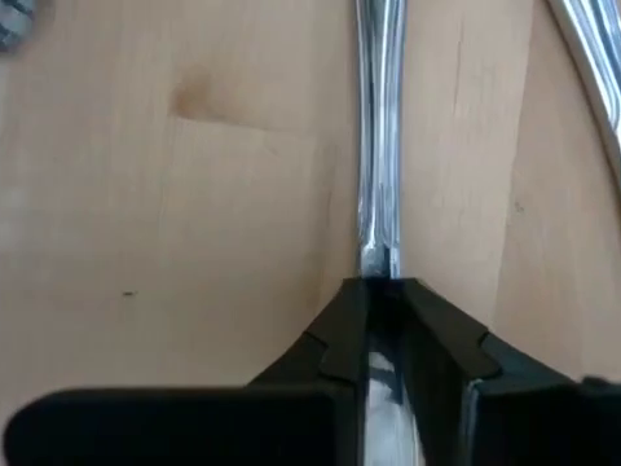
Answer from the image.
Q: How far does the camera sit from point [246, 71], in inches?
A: 4.5 inches
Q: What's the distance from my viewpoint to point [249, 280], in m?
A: 0.114 meters
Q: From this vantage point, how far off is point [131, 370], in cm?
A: 11.7 centimeters
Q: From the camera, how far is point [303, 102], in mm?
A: 112 millimeters
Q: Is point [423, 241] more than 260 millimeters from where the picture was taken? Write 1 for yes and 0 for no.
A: 0
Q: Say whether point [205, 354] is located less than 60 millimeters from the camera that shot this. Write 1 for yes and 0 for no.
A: 0
